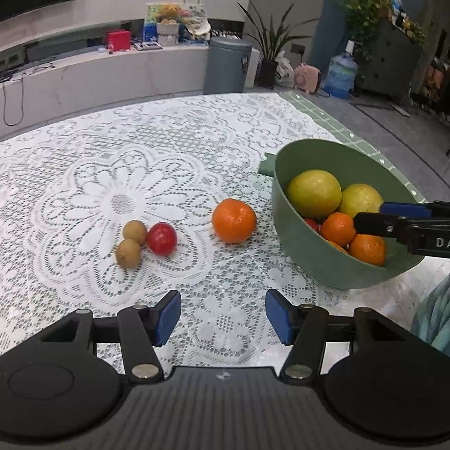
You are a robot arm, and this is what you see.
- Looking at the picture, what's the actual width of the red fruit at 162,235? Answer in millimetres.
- 30 mm, roughly.
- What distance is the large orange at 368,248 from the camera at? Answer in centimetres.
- 25.7 cm.
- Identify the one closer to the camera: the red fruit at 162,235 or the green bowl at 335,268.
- It looks like the green bowl is nearer.
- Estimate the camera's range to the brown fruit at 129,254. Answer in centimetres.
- Maybe 23.1 cm.
